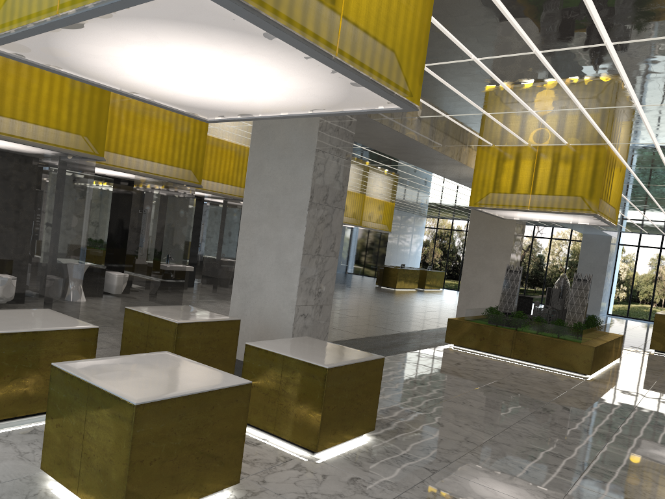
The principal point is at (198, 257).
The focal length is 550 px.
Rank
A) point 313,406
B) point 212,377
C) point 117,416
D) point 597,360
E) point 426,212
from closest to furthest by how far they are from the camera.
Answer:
point 117,416, point 212,377, point 313,406, point 597,360, point 426,212

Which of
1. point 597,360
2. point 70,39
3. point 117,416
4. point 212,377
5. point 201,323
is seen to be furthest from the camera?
point 597,360

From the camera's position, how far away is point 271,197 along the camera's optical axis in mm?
11117

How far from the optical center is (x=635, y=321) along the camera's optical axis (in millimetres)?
35816

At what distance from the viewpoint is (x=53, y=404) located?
5302mm

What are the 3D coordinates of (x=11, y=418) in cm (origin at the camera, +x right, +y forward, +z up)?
(-228, 674, -196)

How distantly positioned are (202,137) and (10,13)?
12217mm

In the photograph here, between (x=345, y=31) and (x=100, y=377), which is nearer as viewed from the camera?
(x=345, y=31)

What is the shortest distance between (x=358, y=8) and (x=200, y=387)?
11.9ft

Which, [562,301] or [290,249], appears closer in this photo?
[290,249]

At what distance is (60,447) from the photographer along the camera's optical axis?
205 inches

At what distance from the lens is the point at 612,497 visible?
6693 mm

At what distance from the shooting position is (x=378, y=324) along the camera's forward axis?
64.1 ft

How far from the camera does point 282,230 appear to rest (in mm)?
10908

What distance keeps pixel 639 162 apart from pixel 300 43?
1595 centimetres

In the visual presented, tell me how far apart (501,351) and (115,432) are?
1432 cm

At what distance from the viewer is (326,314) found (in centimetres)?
1150

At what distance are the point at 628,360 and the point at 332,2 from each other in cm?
1984

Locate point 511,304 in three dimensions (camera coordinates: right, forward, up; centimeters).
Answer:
(983, 1739, -146)

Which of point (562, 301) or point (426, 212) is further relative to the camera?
point (426, 212)

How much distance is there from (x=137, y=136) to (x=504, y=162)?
10.2m

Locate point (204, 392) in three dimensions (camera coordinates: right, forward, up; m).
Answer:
(0.06, 5.08, -1.23)

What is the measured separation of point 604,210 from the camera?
14.6 meters
